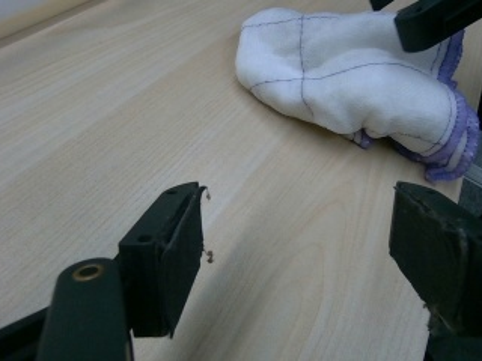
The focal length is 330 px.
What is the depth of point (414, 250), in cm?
8.5
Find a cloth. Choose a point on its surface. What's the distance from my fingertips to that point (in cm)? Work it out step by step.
Where the fingertips would meet: pixel (299, 202), depth ≈ 11.4 cm
Cloth: pixel (344, 77), depth ≈ 17.8 cm
Ahead = object depth − fingertip depth = 17.8 − 11.4 = 6.4 cm
Right of the fingertips ≈ 3.0 cm
Down from the fingertips ≈ -6.4 cm
Distance = √(ahead² + right² + down²) = √(6.4² + 3.0² + (-6.4)²) = 9.5 cm
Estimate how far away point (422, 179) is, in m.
0.20
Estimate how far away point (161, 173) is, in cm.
16.0
